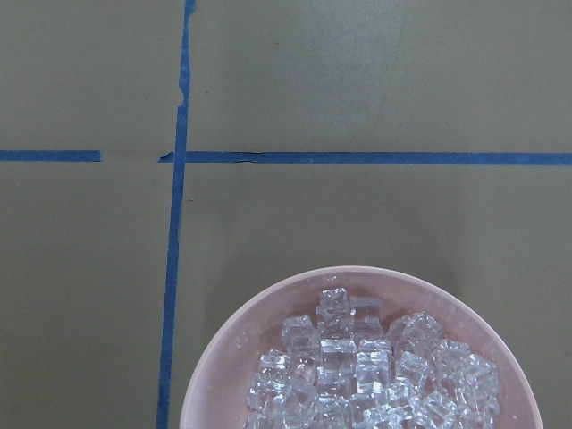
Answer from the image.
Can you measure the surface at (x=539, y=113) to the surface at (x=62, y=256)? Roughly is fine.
421 mm

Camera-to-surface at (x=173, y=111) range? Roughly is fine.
365 mm

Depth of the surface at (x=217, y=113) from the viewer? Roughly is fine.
361 mm

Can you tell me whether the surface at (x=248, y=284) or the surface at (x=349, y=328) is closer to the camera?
the surface at (x=349, y=328)

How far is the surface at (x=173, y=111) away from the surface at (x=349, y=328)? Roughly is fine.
236 mm

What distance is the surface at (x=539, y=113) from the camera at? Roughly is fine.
337 mm

